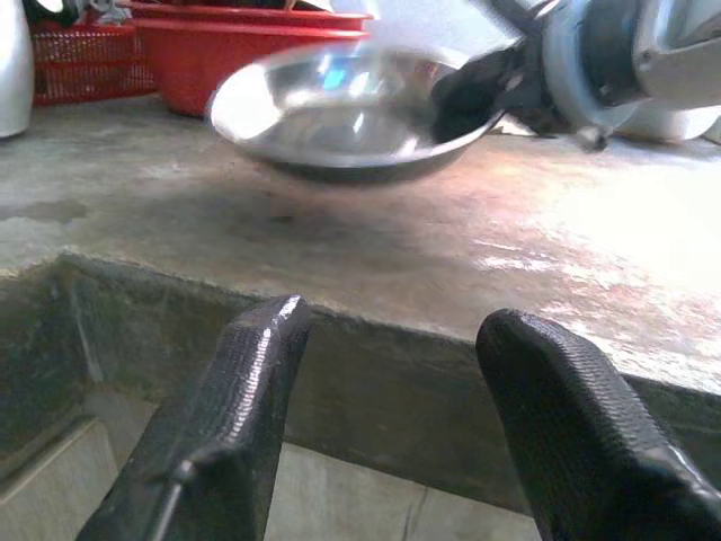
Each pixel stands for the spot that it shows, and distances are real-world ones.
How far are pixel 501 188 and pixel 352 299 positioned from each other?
19.1cm

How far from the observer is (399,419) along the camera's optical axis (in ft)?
0.581

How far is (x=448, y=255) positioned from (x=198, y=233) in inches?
4.73

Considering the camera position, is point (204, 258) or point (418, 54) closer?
point (204, 258)

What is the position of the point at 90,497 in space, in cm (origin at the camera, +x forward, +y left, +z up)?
(23.8, 14.5, -12.1)

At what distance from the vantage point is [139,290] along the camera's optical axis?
0.620ft

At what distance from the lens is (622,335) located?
6.38 inches

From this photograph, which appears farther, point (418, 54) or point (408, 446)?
point (418, 54)

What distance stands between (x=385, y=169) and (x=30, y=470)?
20.5 centimetres

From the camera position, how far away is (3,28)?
12.66 inches

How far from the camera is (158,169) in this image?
31.3cm

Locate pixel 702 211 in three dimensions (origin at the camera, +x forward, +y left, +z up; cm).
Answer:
(30.2, -22.5, 3.8)

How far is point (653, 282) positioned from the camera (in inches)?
7.93

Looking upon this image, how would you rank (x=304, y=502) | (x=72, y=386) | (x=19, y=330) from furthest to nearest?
(x=304, y=502)
(x=72, y=386)
(x=19, y=330)

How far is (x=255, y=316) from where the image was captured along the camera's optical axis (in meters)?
0.083

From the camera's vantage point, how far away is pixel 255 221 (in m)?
0.238

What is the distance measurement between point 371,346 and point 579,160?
13.61 inches

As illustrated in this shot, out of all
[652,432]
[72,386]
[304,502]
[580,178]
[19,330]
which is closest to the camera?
[652,432]

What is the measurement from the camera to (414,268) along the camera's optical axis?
20.0 cm

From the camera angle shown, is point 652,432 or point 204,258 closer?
point 652,432

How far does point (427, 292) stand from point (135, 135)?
0.341 meters

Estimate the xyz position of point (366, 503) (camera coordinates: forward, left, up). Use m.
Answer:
(0.237, -0.001, -0.123)

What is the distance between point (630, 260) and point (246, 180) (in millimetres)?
228
